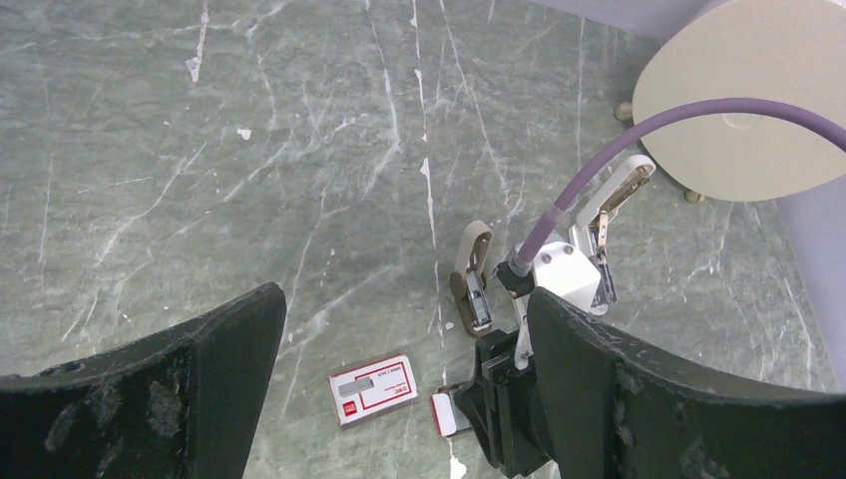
Camera-to-little red-and-white box at (374,386) range?
[1] 1.44 metres
[2] 0.35 metres
[3] 0.71 metres
[4] 2.90 metres
=> 2
Which way must you shift to be aligned with the little red-and-white box at (374,386): left or right?
[1] left
[2] right
=> 1
